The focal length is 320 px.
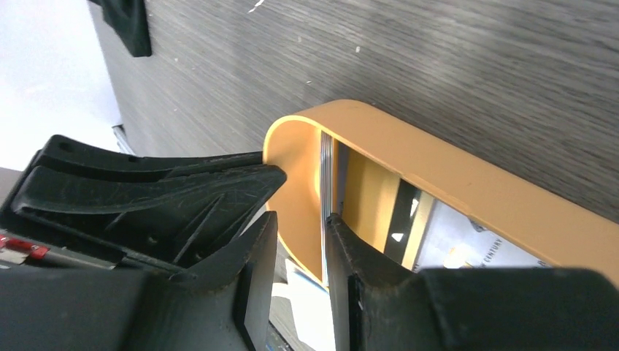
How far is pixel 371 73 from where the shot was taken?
0.156m

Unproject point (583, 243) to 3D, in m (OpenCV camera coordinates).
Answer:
(0.082, 0.019, 0.092)

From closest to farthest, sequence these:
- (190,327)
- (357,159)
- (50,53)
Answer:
(190,327) < (357,159) < (50,53)

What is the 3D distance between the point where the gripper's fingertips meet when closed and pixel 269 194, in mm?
43

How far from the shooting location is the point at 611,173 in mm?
103

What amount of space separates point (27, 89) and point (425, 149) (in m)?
0.693

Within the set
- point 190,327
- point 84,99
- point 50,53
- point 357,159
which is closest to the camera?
point 190,327

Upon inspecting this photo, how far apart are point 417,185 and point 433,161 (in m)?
0.015

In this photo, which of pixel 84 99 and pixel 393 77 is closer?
pixel 393 77

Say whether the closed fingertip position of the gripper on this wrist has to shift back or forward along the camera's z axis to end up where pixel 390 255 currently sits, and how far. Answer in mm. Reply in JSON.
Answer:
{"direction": "forward", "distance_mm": 36}

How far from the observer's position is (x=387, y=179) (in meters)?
0.171

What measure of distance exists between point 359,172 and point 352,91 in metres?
0.044

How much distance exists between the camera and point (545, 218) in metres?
0.100

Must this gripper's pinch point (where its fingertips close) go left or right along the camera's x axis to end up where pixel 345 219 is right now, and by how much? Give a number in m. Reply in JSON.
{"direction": "right", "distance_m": 0.028}

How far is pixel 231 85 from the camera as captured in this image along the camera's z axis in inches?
10.20

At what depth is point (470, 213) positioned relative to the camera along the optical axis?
0.098 m

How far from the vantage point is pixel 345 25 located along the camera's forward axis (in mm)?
156

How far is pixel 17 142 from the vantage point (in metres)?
0.582

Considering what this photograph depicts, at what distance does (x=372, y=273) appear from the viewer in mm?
76

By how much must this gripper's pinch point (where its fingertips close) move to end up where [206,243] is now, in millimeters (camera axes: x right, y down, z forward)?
(-55, 20, 35)

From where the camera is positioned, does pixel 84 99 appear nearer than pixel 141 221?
No

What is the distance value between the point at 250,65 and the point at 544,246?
203mm

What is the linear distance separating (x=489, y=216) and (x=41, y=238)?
17.2cm

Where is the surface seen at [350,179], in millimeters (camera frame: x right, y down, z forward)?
(26, 0, 183)

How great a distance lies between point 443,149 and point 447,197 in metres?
0.032

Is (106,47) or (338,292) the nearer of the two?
(338,292)

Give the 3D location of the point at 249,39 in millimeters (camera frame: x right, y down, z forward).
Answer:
(-39, -97, 217)
